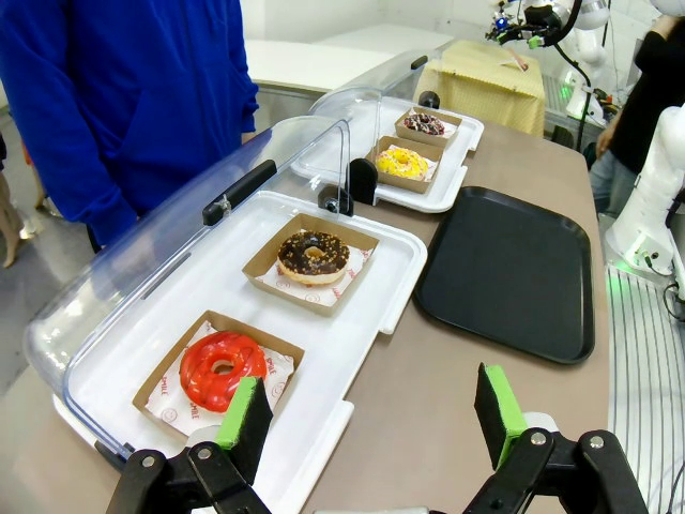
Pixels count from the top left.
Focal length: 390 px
I need the actual distance from the point at (88, 319) to the point at (489, 86), not the on-screen one. I need it in cm. A rough figure will do.
Answer: 122
Is the point at (392, 384) located more distant from the camera compared to the point at (88, 319)? True or false?
Answer: true
What distance separates the point at (306, 72) from the point at (243, 235), in cm? A rough figure will do.
Answer: 88
From where the camera is, is the point at (66, 132) the more distant one compared to the point at (80, 494)? True or false?
Answer: true
